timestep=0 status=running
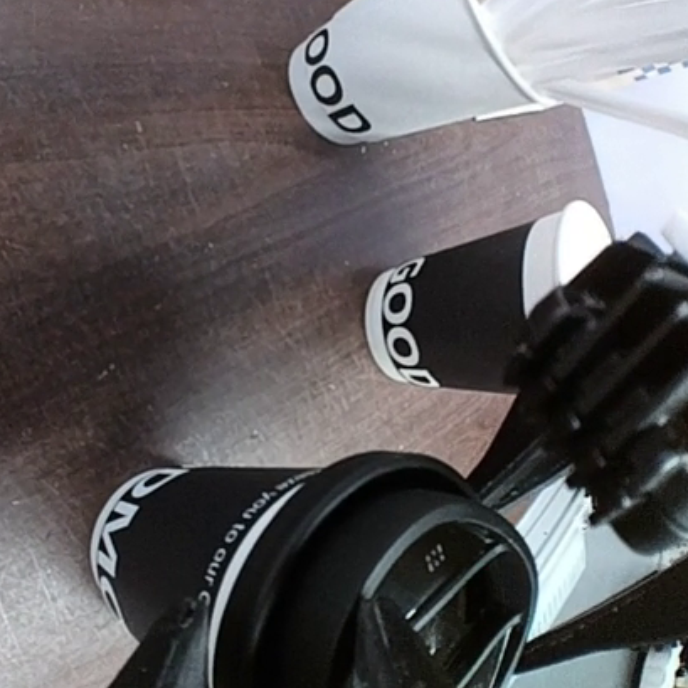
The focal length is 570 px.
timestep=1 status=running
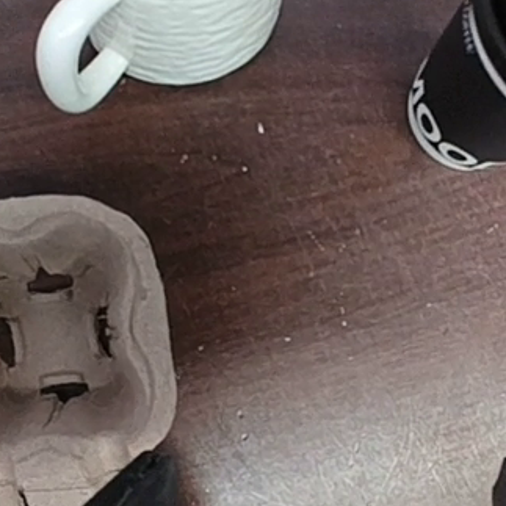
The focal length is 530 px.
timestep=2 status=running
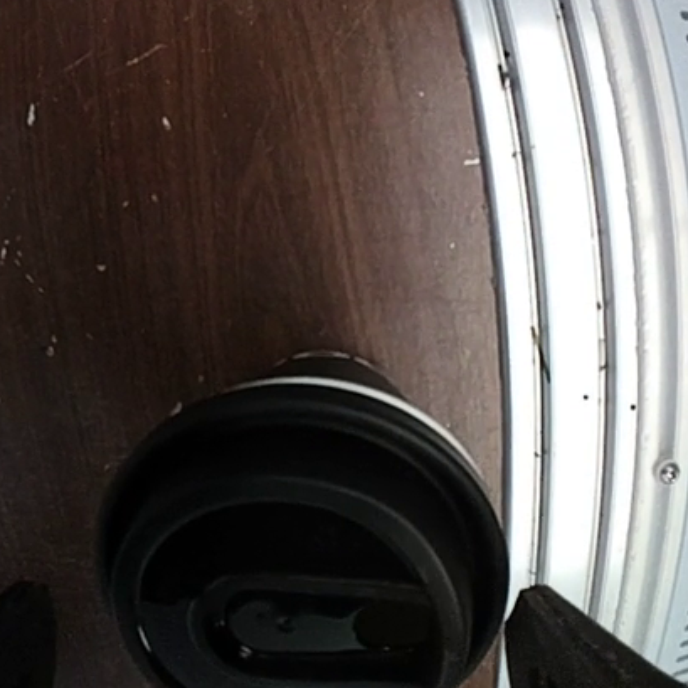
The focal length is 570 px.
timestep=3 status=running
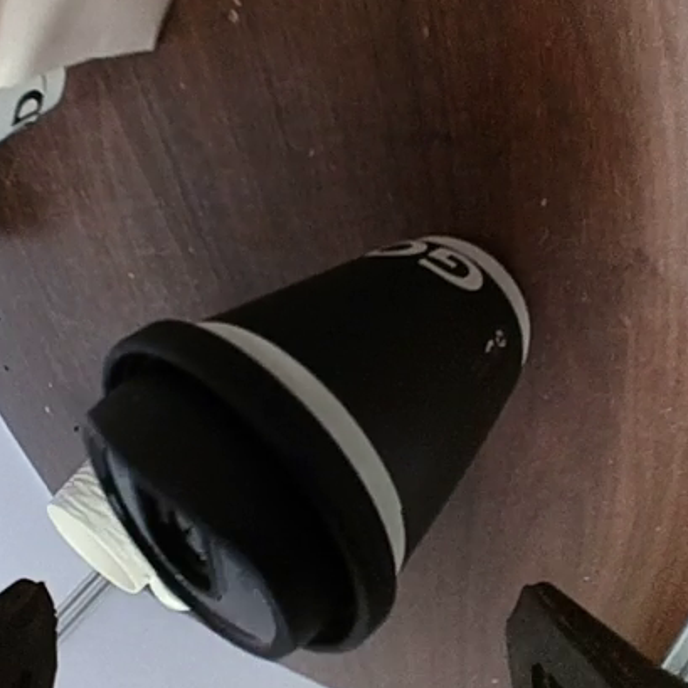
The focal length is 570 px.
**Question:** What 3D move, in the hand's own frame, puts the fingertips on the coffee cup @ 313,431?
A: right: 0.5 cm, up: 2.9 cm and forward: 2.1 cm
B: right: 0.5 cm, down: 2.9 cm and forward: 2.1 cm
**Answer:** A

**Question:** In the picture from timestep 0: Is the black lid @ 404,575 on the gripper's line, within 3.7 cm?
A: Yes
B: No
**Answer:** A

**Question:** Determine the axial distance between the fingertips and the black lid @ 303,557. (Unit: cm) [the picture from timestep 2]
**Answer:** 0.6 cm

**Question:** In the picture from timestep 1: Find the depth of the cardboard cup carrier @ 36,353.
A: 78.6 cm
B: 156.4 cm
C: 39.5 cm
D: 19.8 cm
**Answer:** D

